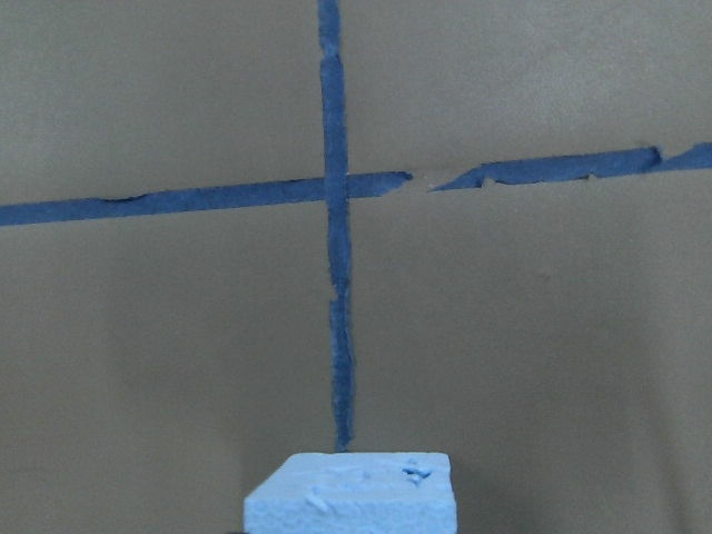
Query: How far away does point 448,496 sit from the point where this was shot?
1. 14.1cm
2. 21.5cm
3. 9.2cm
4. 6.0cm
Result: 1. 14.1cm
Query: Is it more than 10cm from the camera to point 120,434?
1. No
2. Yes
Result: 2. Yes
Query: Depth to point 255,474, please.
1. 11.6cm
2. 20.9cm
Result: 2. 20.9cm
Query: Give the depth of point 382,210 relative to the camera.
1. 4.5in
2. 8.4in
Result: 2. 8.4in
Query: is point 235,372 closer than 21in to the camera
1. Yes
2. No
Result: 1. Yes
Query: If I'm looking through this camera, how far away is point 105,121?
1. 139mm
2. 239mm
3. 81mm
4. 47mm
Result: 2. 239mm
